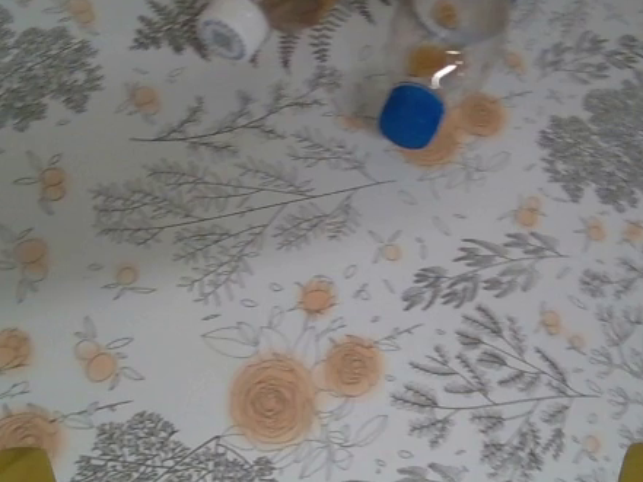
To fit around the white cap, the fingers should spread 29 mm.
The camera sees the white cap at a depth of 260 mm.
